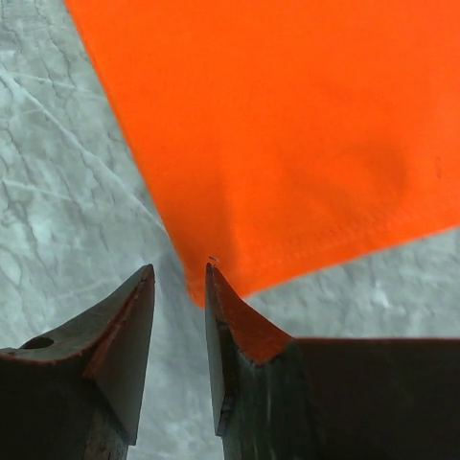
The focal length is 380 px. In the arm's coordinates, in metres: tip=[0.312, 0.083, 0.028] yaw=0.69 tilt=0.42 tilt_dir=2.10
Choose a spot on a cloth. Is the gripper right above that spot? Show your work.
Cloth: at (306, 136)
Where the gripper would land: (177, 256)
Offset right in the picture ≈ 0.049 m
Offset up in the picture ≈ 0.050 m
Picture right, in the arm's axes = (cos(yaw), sin(yaw)) = (cos(0.69), sin(0.69)) = (0.771, 0.637)
Picture up, in the arm's axes = (-sin(yaw), cos(yaw)) = (-0.637, 0.771)
Move = offset right · picture right + offset up · picture up = 0.049 · (0.771, 0.637) + 0.050 · (-0.637, 0.771) = (0.006, 0.070) m
Target = tip + move = (0.312, 0.083) + (0.006, 0.070) = (0.318, 0.153) m
Length of the move = √(0.006² + 0.070²) = 0.070 m
Lined up (within 0.02 m)? 0.070 ≥ 0.02, so no
